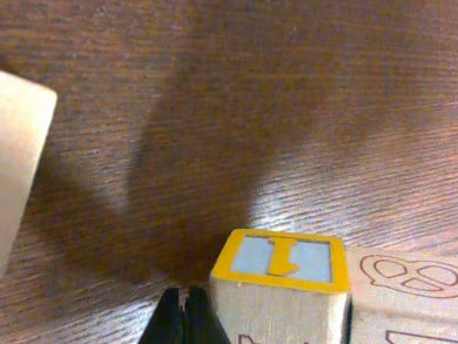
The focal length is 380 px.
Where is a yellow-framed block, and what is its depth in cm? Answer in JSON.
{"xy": [335, 287], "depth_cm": 8.0}
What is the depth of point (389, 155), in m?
0.14
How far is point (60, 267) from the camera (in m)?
0.09
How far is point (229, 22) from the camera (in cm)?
10.0
